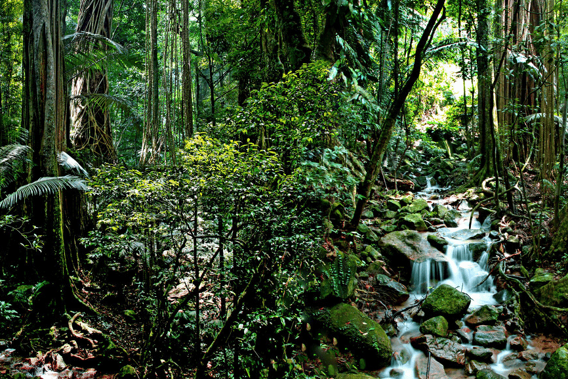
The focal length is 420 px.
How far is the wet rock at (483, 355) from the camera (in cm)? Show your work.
Edges: (467, 351), (495, 356)
Actual span: about 36.1 cm
Span in pixels = sqrt((495 - 467)^2 + (356 - 351)^2) = 28 px
Distance from the camera = focal length * actual span / span in pixels = 420 * 36.1 / 28 = 541.5 cm
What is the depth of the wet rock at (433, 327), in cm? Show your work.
Edges: (419, 327), (448, 326)
Actual span: about 39.1 cm
Span in pixels = sqrt((448 - 419)^2 + (327 - 326)^2) = 29 px
Distance from the camera = focal length * actual span / span in pixels = 420 * 39.1 / 29 = 566.3 cm
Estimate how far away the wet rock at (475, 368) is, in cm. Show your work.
Edges: (465, 374), (487, 364)
Actual span: about 29.9 cm
Span in pixels = sqrt((487 - 465)^2 + (374 - 364)^2) = 24 px
Distance from the camera = focal length * actual span / span in pixels = 420 * 29.9 / 24 = 523.2 cm
